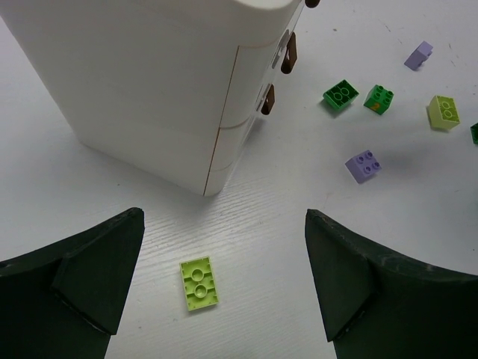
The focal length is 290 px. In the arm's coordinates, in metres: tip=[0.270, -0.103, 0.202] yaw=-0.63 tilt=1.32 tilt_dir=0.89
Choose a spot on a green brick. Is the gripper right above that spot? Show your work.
Green brick: pixel (196, 272)
Where the gripper would land: (197, 267)
Gap right in the image: about -0.001 m
Gap up in the image: about -0.004 m
Image right, in the arm's axes = (cos(yaw), sin(yaw)) = (cos(-0.63), sin(-0.63)) = (0.808, -0.589)
Image up, in the arm's axes = (-sin(yaw), cos(yaw)) = (0.589, 0.808)
Move = gap right * image right + gap up * image up = -0.001 * (0.808, -0.589) + (-0.004) * (0.589, 0.808) = (-0.003, -0.003) m
Target = tip + move = (0.270, -0.103) + (-0.003, -0.003) = (0.267, -0.106) m
Length of the move = sqrt((-0.003)^2 + (-0.003)^2) = 0.004 m
Lined up (within 0.02 m)? 0.004 < 0.02, so yes
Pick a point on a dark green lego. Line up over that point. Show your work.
Dark green lego: pixel (342, 93)
Where the gripper would land: (197, 267)
Gap right in the image: about 0.195 m
Gap up in the image: about 0.250 m
Image right, in the arm's axes = (cos(yaw), sin(yaw)) = (cos(-0.63), sin(-0.63)) = (0.808, -0.589)
Image up, in the arm's axes = (-sin(yaw), cos(yaw)) = (0.589, 0.808)
Move = gap right * image right + gap up * image up = 0.195 * (0.808, -0.589) + 0.250 * (0.589, 0.808) = (0.305, 0.087) m
Target = tip + move = (0.270, -0.103) + (0.305, 0.087) = (0.575, -0.016) m
Length of the move = sqrt(0.305^2 + 0.087^2) = 0.317 m
Lined up already (within 0.02 m)? 0.317 >= 0.02, so no
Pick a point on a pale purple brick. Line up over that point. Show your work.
Pale purple brick: pixel (362, 166)
Where the gripper would land: (197, 267)
Gap right in the image: about 0.209 m
Gap up in the image: about 0.135 m
Image right, in the arm's axes = (cos(yaw), sin(yaw)) = (cos(-0.63), sin(-0.63)) = (0.808, -0.589)
Image up, in the arm's axes = (-sin(yaw), cos(yaw)) = (0.589, 0.808)
Move = gap right * image right + gap up * image up = 0.209 * (0.808, -0.589) + 0.135 * (0.589, 0.808) = (0.248, -0.014) m
Target = tip + move = (0.270, -0.103) + (0.248, -0.014) = (0.518, -0.117) m
Length of the move = sqrt(0.248^2 + (-0.014)^2) = 0.248 m
Lined up already (within 0.02 m)? 0.248 >= 0.02, so no
